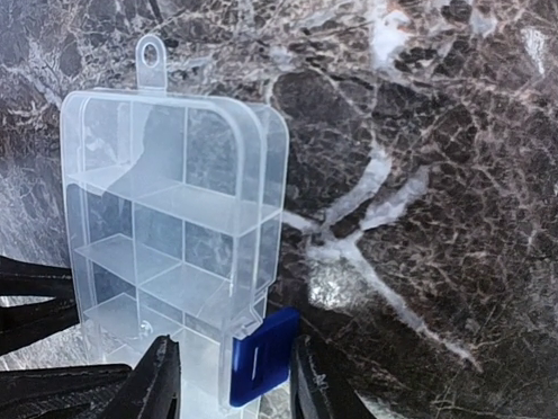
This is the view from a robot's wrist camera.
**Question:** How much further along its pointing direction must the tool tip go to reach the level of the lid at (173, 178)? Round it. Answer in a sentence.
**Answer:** Only counting the approach direction, the lid at (173, 178) is forward of the fingertip plane by 3 cm.

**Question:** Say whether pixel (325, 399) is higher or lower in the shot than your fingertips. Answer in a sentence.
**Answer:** Pixel (325, 399) is lower in the shot.

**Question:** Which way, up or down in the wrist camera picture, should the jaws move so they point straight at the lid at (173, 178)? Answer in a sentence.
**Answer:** Seen from the hand camera, aiming at the lid at (173, 178) calls for a shift up.

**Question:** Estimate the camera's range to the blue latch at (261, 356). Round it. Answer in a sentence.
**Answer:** The distance from the camera to the blue latch at (261, 356) comes out to 8 cm.

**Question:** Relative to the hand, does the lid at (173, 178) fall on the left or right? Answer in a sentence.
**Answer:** Relative to the gripper, the lid at (173, 178) is on the left.

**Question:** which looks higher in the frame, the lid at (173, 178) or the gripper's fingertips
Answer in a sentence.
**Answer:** In the frame, the lid at (173, 178) appears higher than the gripper's fingertips.

